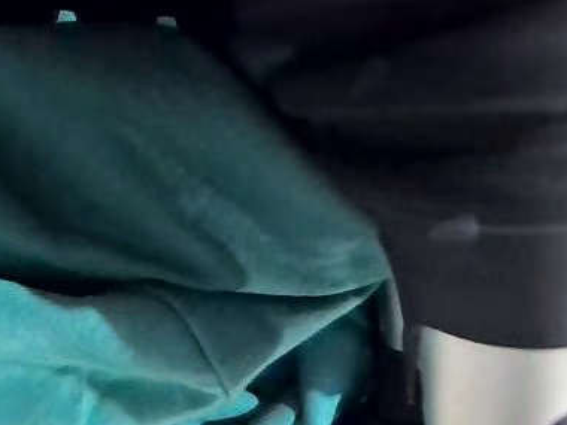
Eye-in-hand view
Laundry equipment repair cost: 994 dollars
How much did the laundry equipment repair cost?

The laundry equipment repair cost 994 dollars.

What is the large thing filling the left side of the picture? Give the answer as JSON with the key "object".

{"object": "fabric"}

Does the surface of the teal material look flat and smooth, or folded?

Folded, with creases

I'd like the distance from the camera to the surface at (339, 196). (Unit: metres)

roughly 0.10 metres

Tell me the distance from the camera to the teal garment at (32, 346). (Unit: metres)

roughly 0.08 metres

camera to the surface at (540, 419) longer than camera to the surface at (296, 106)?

yes

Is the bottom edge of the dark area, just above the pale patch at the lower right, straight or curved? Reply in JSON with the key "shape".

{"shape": "curved"}

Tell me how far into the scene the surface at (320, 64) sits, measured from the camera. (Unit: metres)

roughly 0.08 metres

